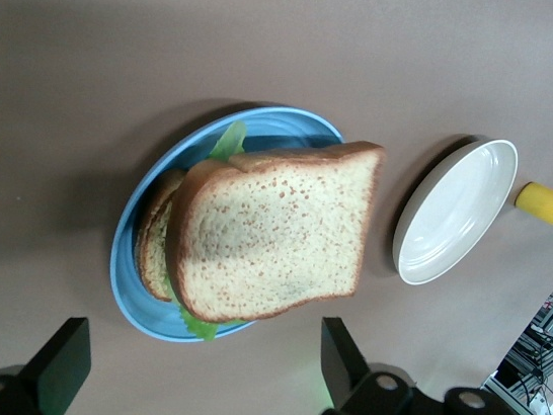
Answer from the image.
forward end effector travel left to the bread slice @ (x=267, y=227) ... 6 cm
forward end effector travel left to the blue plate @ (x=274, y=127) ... 12 cm
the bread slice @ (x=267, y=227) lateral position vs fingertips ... 3 cm right
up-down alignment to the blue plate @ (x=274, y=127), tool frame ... 9 cm up
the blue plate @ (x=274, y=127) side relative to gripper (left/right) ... right
